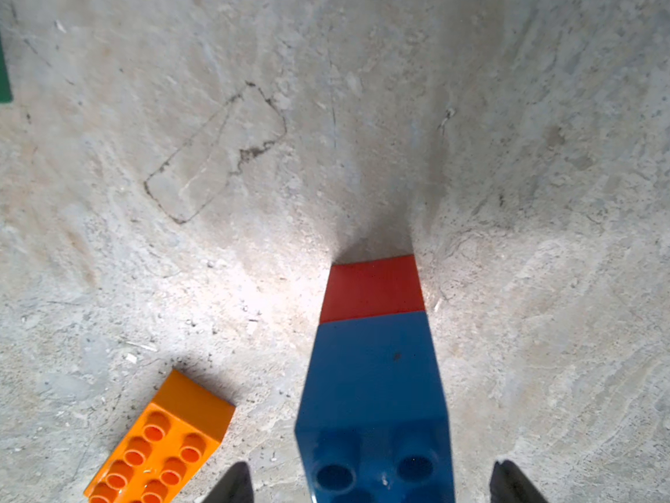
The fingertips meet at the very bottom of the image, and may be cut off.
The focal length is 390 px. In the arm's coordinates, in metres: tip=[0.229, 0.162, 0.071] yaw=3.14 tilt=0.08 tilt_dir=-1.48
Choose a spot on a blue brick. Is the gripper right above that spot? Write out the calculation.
Blue brick: at (373, 415)
Spot straight below the gripper: (368, 485)
Gap right in the picture ≈ 0.001 m
Gap up in the picture ≈ 0.025 m
Picture right, in the arm's axes = (cos(yaw), sin(yaw)) = (cos(3.14), sin(3.14)) = (-1.000, 0.002)
Picture up, in the arm's axes = (-sin(yaw), cos(yaw)) = (-0.002, -1.000)
Move = gap right * picture right + gap up * picture up = 0.001 * (-1.000, 0.002) + 0.025 * (-0.002, -1.000) = (-0.001, -0.025) m
New position = tip + move = (0.229, 0.162) + (-0.001, -0.025) = (0.228, 0.137) m
Length of the move = sqrt((-0.001)^2 + (-0.025)^2) = 0.025 m
Lined up (within 0.02 m)? 0.025 >= 0.02, so no
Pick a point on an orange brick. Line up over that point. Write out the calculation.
Orange brick: at (176, 436)
Spot straight below the gripper: (368, 485)
Gap right in the picture ≈ -0.078 m
Gap up in the picture ≈ -0.038 m (as if seen from straight overhead; perspective puts the point's pixel above the landing spot)
Picture right, in the arm's axes = (cos(yaw), sin(yaw)) = (cos(3.14), sin(3.14)) = (-1.000, 0.002)
Picture up, in the arm's axes = (-sin(yaw), cos(yaw)) = (-0.002, -1.000)
Move = gap right * picture right + gap up * picture up = -0.078 * (-1.000, 0.002) + (-0.038) * (-0.002, -1.000) = (0.078, 0.038) m
New position = tip + move = (0.229, 0.162) + (0.078, 0.038) = (0.307, 0.200) m
Length of the move = sqrt(0.078^2 + 0.038^2) = 0.087 m
Lined up before the move (within 0.02 m)? 0.087 >= 0.02, so no
